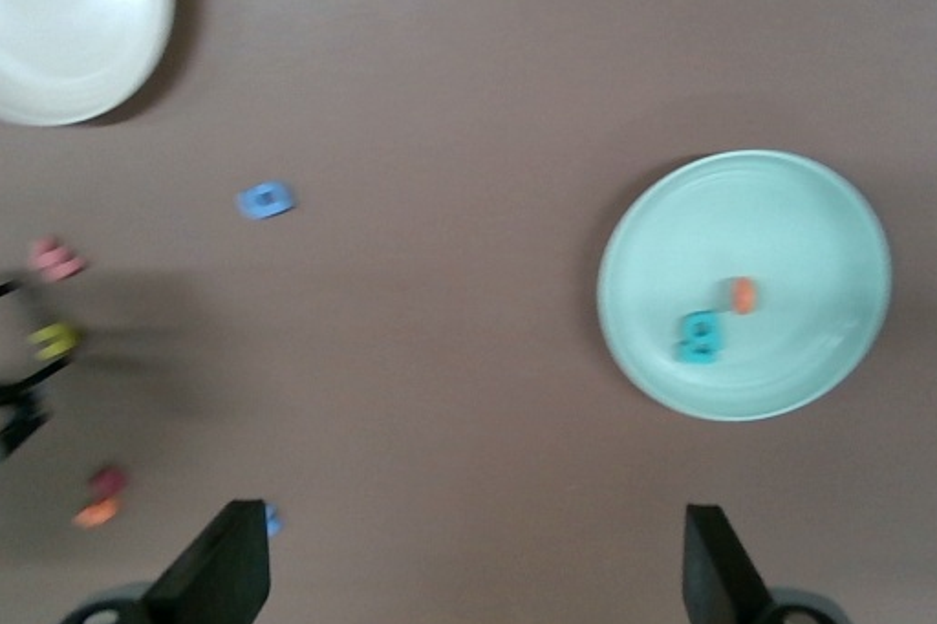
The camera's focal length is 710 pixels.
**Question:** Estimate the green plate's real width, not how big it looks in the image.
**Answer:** 7.8 inches

